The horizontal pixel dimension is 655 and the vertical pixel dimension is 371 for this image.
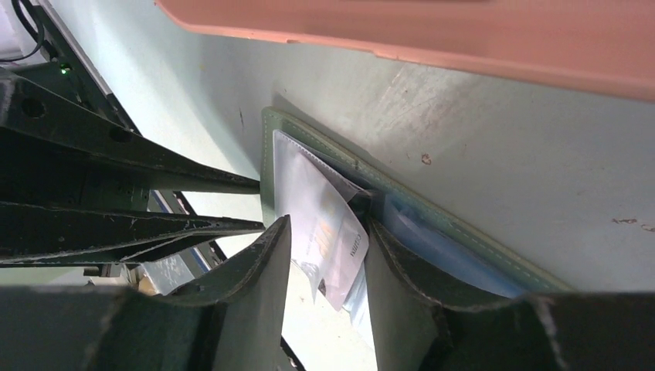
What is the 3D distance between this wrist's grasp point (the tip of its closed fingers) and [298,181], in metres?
0.026

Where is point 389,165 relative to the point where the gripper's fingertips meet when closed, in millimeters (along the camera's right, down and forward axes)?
(25, -25, -18)

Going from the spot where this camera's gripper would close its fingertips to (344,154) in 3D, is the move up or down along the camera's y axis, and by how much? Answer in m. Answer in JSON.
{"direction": "up", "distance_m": 0.030}

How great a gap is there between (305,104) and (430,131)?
6.1 centimetres

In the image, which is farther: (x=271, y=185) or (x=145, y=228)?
(x=271, y=185)

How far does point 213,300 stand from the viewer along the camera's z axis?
0.060 metres

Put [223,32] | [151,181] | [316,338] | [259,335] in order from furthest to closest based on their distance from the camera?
[316,338], [151,181], [223,32], [259,335]

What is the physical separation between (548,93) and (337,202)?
85 millimetres

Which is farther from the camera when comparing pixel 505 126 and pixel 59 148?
pixel 59 148

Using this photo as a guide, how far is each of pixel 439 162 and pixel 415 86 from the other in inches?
1.07

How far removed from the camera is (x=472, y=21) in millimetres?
86

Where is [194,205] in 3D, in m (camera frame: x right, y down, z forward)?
(-0.131, 0.020, 0.320)

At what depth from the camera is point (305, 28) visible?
11.5cm

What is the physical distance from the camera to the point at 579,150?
8.6cm

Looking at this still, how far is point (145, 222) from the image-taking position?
15.5cm

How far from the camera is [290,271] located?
23.4 cm

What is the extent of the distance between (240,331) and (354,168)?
0.093m

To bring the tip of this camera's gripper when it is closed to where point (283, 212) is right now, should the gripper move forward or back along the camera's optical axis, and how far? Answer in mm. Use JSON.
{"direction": "forward", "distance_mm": 34}

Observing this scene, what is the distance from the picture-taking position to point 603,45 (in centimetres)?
7.1

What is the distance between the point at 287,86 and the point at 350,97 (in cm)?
3.7

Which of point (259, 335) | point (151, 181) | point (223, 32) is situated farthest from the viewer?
point (151, 181)

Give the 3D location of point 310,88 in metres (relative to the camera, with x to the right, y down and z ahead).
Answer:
(-0.009, -0.042, 0.144)

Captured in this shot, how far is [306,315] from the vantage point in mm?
249

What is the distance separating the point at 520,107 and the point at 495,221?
0.127 feet

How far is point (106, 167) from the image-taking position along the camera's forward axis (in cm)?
16.2

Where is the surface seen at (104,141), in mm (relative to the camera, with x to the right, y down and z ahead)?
(-103, -20, 150)

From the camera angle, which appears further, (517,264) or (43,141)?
(43,141)
